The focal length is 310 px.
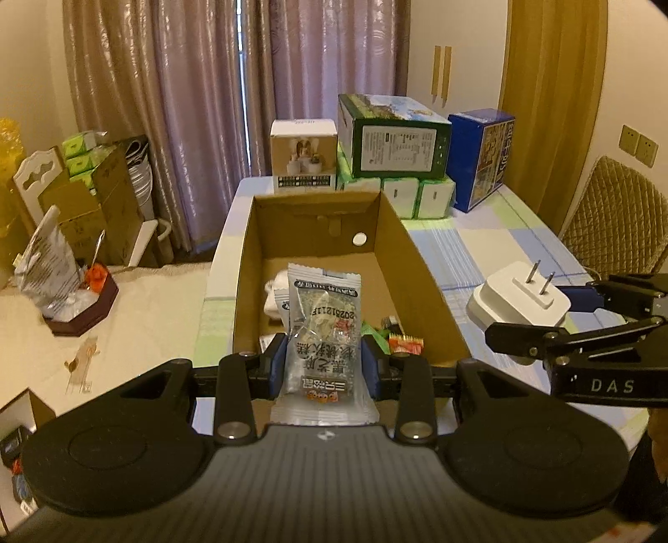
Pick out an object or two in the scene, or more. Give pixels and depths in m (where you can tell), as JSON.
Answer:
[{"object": "open cardboard box", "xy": [417, 267], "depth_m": 0.377}, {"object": "blue box", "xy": [480, 158], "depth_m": 0.622}, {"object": "clear snack packet", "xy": [322, 330]}, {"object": "green box", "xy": [395, 142], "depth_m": 0.567}, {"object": "white box", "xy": [303, 154], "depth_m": 0.601}, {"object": "quilted chair", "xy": [614, 225]}]

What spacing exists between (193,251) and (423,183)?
1.59 metres

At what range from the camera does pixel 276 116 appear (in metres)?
1.45

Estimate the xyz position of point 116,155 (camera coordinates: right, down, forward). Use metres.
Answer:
(-0.862, -0.449, 1.015)

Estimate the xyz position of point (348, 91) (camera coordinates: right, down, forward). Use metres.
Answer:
(0.116, -0.882, 1.413)

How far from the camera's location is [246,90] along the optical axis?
1.33 metres

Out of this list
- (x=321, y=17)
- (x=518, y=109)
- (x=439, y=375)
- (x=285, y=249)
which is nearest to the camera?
(x=439, y=375)

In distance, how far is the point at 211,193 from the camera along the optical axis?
66.27 inches

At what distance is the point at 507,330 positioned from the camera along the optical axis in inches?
6.04

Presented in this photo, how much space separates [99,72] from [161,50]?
1.388ft

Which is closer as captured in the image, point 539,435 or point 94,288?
point 539,435

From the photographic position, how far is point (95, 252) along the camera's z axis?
0.87 metres

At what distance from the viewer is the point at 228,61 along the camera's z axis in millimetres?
1224

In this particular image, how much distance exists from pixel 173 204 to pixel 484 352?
1687 millimetres

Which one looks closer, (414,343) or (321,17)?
(414,343)

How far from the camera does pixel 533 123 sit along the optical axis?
30.06 inches

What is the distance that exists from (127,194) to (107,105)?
698mm

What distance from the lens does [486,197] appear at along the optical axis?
2.519 feet
